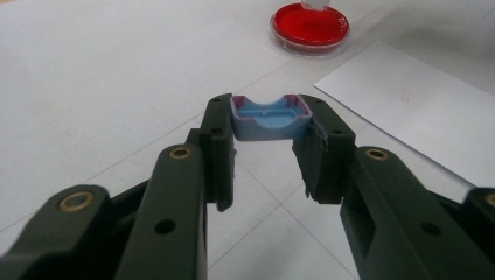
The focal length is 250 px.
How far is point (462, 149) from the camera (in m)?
0.181
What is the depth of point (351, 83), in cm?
22.1
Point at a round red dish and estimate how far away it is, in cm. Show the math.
Position in the image: (309, 27)
Endpoints: (272, 20), (348, 30)
Span in pixels = sqrt((348 - 272)^2 + (30 - 20)^2) = 77 px
Real span: about 7.6 cm
Depth = focal length * real span / span in pixels = 250 * 7.6 / 77 = 24.7 cm
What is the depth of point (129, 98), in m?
0.207
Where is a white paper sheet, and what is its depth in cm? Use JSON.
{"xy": [425, 107], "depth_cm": 20.5}
